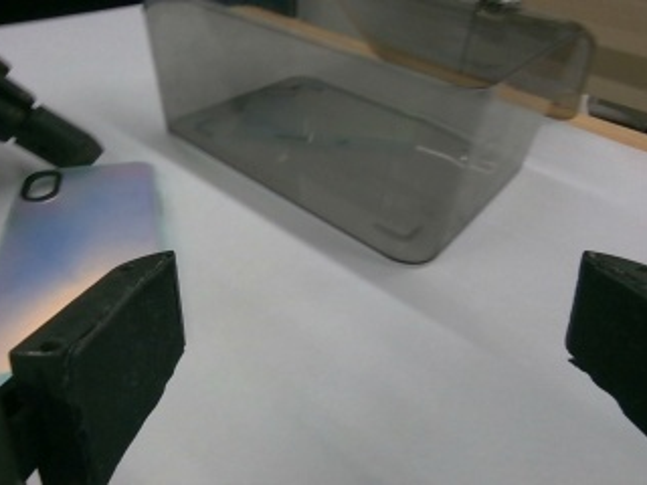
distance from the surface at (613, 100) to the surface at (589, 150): 1.090 m.
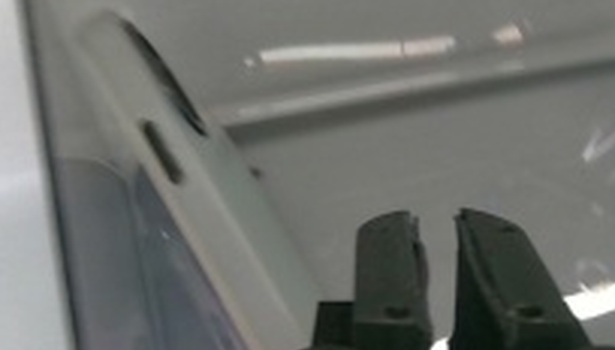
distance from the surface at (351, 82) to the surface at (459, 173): 0.050 m.
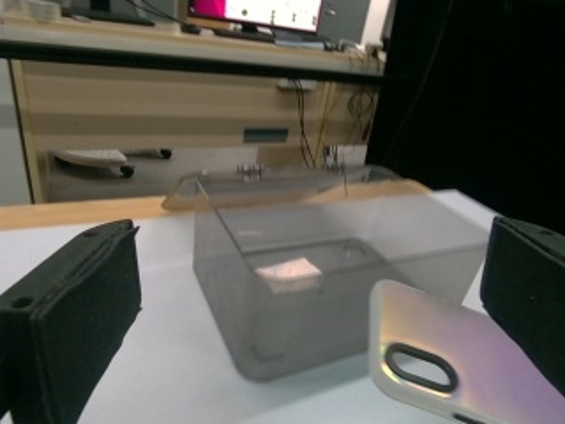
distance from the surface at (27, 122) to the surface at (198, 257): 1.155 m.
